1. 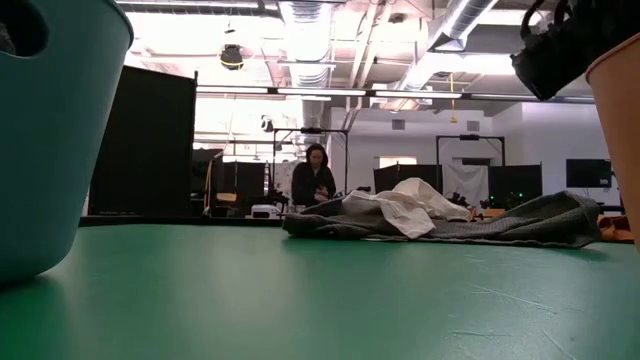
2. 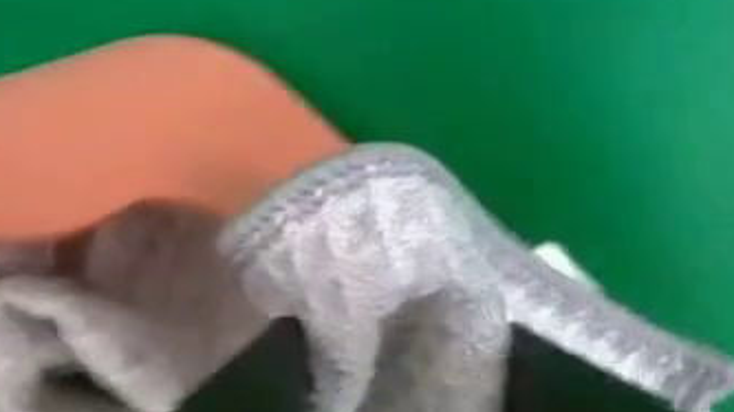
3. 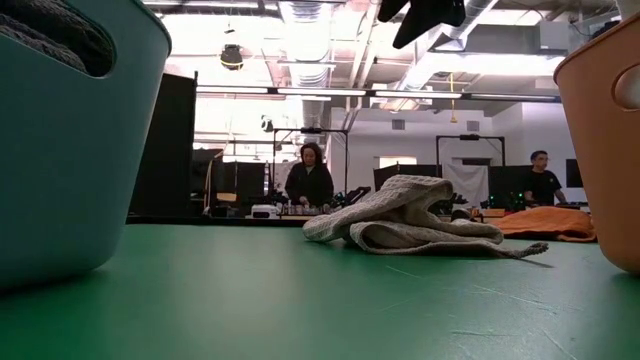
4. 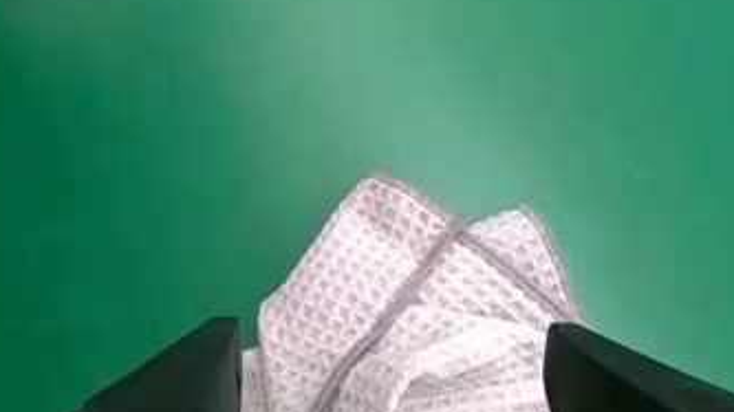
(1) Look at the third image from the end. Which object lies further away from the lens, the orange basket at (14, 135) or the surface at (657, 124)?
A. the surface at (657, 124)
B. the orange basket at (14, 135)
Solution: A
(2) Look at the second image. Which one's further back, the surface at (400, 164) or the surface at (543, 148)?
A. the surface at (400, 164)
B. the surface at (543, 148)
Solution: B
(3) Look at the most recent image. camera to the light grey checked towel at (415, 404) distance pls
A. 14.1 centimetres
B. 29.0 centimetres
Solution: B
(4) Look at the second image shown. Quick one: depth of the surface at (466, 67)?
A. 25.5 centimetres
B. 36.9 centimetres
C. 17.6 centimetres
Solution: C
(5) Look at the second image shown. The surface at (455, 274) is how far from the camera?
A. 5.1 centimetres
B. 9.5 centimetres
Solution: B
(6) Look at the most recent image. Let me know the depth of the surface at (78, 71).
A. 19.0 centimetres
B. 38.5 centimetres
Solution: B
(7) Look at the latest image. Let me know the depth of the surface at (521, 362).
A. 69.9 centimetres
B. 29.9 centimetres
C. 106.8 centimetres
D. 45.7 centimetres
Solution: B
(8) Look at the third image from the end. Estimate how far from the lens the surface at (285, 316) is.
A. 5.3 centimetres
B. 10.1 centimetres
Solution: B
